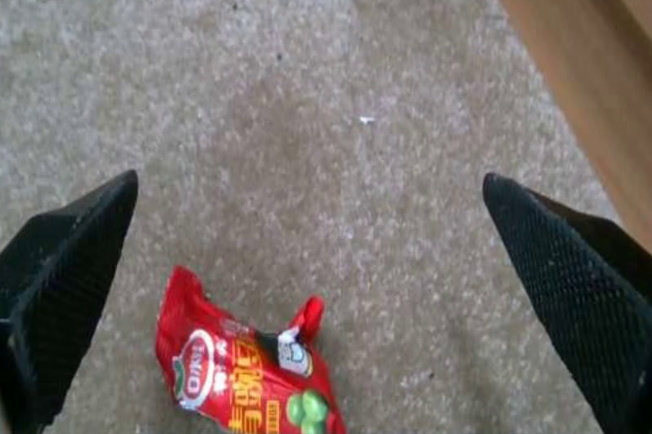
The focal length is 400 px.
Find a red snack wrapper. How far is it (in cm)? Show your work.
Pixel: (241, 380)
Opposite edges: (156, 339), (330, 376)
Apparent size = sqrt((330 - 156)^2 + (376 - 339)^2) = 178 px
True size ≈ 6.3 cm
Distance from the camera = focal length * true size / apparent size = 400 * 6.3 / 178 = 14.2 cm
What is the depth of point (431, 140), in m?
0.21
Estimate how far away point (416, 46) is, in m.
0.24
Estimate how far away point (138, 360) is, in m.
0.15
